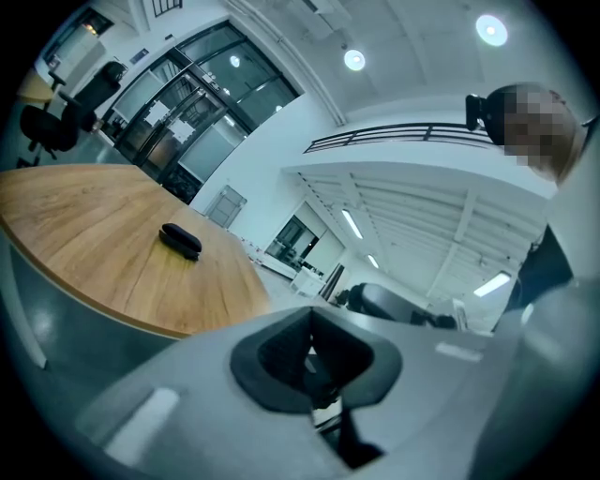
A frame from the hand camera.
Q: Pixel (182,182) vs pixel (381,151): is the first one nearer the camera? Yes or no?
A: no
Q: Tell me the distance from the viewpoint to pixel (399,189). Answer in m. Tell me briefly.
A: The estimated depth of pixel (399,189) from the camera is 1.73 metres.
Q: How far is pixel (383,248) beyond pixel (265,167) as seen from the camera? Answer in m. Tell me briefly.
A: With pixel (265,167) set to zero depth, pixel (383,248) sits at 0.53 metres.
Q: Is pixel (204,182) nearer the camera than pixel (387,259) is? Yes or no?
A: yes
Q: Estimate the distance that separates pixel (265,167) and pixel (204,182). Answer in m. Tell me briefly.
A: The distance from pixel (265,167) to pixel (204,182) is 1.47 metres.
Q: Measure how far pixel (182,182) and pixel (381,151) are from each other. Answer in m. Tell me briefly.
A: The distance of pixel (182,182) from pixel (381,151) is about 3.46 metres.
